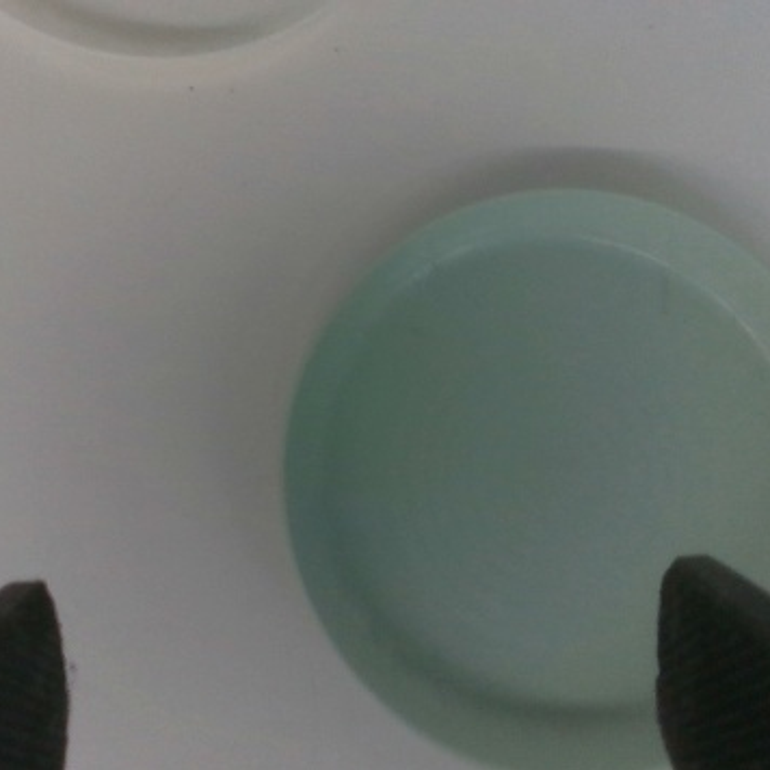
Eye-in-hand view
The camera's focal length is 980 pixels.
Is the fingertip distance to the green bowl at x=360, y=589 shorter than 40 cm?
Yes

